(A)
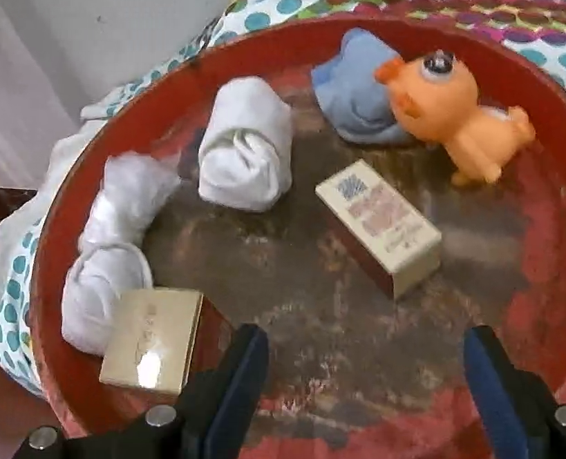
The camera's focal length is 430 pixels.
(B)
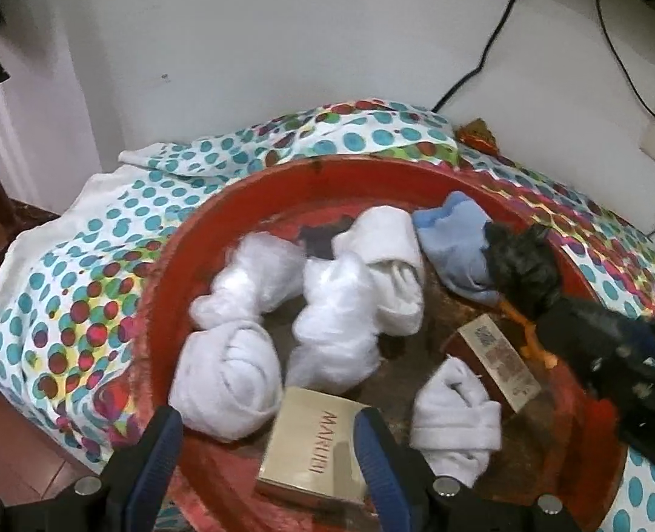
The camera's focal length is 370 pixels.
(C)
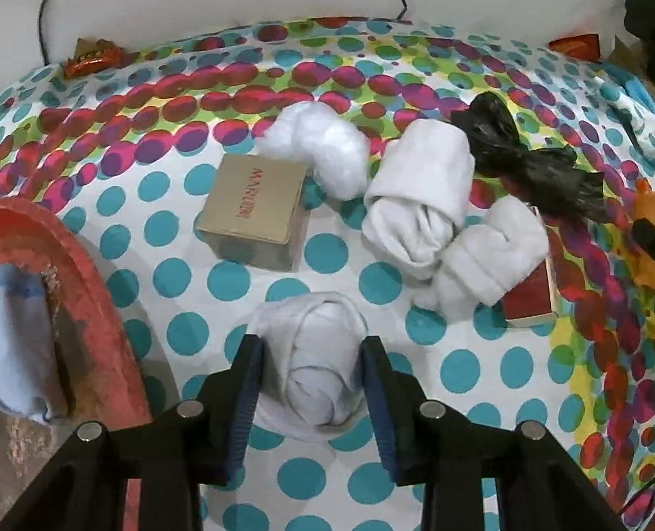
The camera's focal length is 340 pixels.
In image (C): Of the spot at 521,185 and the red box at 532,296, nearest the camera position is the red box at 532,296.
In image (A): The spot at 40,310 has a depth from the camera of 8.0 in.
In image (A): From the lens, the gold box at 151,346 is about 6.4 in away.
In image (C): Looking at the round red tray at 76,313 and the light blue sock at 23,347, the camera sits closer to the light blue sock.
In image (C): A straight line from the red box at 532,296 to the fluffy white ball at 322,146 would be 5.4 in long.
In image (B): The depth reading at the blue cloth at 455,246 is 10.3 in.
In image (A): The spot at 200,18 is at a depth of 22.0 in.
